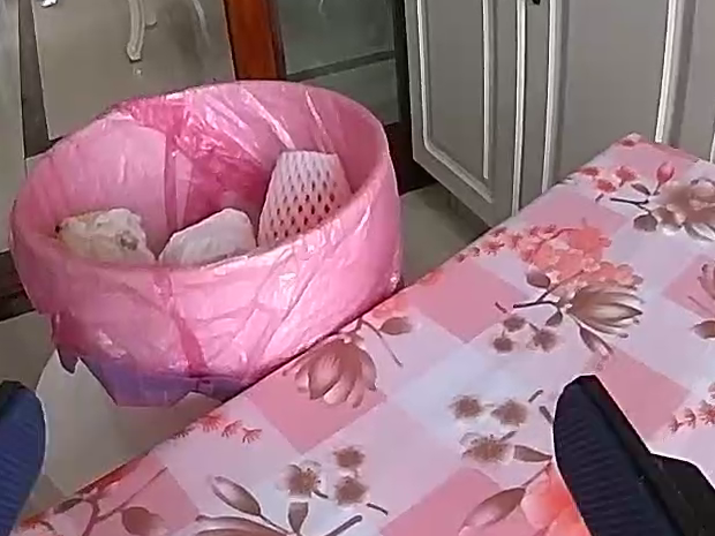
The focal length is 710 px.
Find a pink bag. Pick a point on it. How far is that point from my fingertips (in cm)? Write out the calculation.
Where the fingertips would meet: pixel (308, 398), depth ≈ 12.9 cm
Pink bag: pixel (164, 334), depth ≈ 35.9 cm
Ahead = object depth - fingertip depth = 35.9 - 12.9 = 23.0 cm
Right of the fingertips ≈ -7.2 cm
Down from the fingertips ≈ 3.2 cm
Distance = sqrt(ahead^2 + right^2 + down^2) = sqrt(23.0^2 + (-7.2)^2 + 3.2^2) = 24.3 cm
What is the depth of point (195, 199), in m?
0.57
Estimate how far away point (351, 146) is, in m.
0.48
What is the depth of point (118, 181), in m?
0.52
